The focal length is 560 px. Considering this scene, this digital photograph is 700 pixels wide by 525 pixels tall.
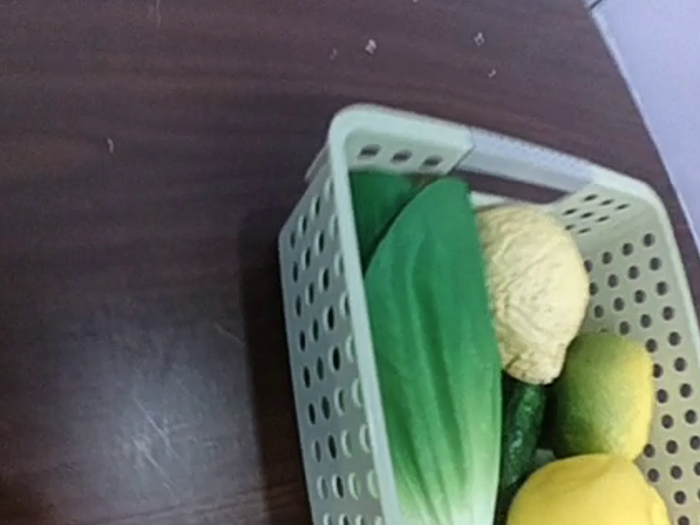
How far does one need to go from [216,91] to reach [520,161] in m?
0.156

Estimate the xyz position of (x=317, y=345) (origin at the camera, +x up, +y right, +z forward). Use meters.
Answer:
(-0.030, -0.012, 0.204)

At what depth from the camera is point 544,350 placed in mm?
240

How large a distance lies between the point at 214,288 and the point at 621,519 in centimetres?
19.3

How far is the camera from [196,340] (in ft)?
0.744

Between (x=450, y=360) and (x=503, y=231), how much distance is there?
8.1 cm

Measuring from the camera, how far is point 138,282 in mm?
225

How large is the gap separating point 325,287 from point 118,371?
91mm

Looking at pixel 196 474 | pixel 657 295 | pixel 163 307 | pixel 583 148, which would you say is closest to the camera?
pixel 196 474

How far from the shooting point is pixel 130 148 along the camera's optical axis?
245 millimetres

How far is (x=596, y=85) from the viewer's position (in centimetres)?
48.2

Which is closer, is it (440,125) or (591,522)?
(591,522)

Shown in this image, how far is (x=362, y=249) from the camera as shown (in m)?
0.202

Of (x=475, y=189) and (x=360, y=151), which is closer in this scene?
(x=360, y=151)

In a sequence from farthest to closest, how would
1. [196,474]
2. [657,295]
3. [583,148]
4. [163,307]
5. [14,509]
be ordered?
[583,148] > [657,295] > [163,307] > [196,474] > [14,509]

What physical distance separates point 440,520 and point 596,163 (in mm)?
347

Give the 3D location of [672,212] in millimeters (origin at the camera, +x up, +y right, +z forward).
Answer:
(55, 304, 468)

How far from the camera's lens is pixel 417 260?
0.201m

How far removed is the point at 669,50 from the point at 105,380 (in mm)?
620

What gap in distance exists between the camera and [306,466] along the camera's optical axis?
0.217m

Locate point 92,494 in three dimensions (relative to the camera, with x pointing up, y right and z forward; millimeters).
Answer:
(-84, -100, 184)

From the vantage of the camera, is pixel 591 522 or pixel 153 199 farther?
pixel 153 199

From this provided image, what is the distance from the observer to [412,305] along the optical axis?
0.195 meters
